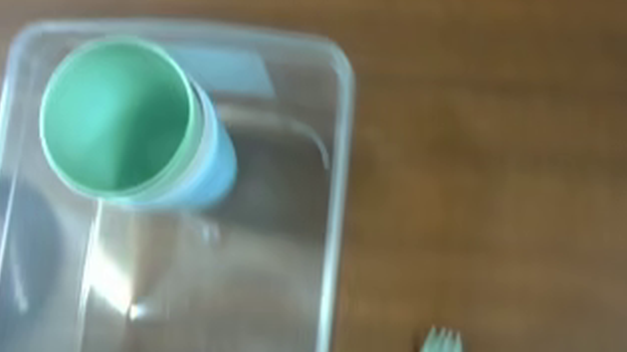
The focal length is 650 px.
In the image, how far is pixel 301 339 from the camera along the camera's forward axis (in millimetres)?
404

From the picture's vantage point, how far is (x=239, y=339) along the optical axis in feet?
1.340

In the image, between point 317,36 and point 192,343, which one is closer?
point 192,343

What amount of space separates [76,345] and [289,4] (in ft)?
0.868

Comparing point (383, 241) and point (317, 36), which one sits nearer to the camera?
point (383, 241)

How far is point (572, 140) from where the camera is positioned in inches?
15.98

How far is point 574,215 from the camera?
0.397 m

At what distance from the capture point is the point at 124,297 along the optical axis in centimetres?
42.2

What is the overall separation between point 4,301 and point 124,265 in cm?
8.3

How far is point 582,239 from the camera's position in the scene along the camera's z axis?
394mm

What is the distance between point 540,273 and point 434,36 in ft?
0.554

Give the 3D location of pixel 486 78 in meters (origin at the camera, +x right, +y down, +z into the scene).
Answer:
(0.114, -0.064, 0.420)

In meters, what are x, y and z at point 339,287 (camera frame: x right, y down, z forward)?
(0.017, 0.071, 0.407)

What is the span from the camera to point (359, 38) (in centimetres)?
43.5

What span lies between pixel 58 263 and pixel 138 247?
0.054 metres

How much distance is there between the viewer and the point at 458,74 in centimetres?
42.3

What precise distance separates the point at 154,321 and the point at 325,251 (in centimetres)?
11.9

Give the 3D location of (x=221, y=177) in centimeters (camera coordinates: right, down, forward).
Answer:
(-5.4, 0.2, 39.1)

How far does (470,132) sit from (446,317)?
120 mm

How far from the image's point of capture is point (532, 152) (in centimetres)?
40.8
